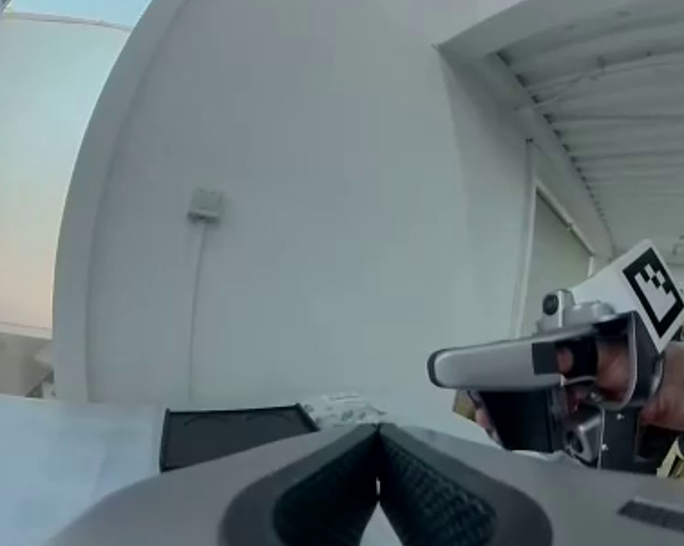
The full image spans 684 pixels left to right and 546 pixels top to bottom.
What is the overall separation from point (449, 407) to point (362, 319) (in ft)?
2.852

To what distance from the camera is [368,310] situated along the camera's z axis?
3.387 feet

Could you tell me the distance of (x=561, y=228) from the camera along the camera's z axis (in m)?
2.671

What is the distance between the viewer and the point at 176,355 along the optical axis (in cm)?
70.0

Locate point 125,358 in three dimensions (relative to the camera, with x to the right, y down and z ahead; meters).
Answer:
(-0.594, 0.221, 0.627)

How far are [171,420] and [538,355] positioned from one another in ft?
1.655

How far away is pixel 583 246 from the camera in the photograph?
3.327 meters

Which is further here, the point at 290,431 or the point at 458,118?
the point at 458,118

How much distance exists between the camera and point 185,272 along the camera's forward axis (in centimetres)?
71.5

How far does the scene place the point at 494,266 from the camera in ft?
4.982

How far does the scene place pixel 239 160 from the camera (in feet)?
2.541

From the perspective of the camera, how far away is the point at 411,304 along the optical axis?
1.154m

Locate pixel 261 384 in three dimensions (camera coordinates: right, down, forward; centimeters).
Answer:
(-26.5, 35.5, 82.8)

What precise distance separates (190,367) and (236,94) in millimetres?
823

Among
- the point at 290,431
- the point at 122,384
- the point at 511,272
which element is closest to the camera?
the point at 290,431

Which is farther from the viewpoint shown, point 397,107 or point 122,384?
point 397,107

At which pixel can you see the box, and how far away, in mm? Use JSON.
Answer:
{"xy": [239, 433], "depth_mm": 387}

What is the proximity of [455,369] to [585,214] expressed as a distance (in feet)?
13.140
